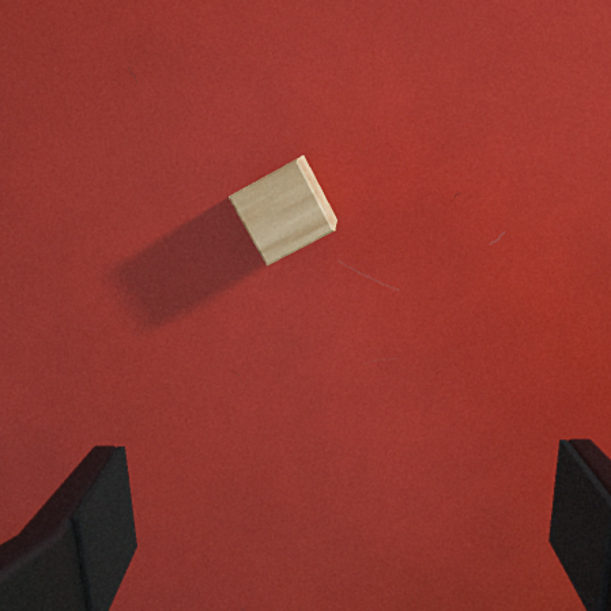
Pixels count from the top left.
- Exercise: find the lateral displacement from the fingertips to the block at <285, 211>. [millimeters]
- Left 20 millimeters
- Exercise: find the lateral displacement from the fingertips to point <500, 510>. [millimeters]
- Right 92 millimeters
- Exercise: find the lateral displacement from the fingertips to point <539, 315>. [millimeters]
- Right 102 millimeters
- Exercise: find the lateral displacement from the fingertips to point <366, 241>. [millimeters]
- Right 17 millimeters
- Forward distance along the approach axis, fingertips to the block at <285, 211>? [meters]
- Roughly 0.169 meters
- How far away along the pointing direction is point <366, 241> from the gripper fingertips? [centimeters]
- Roughly 20.1 centimeters
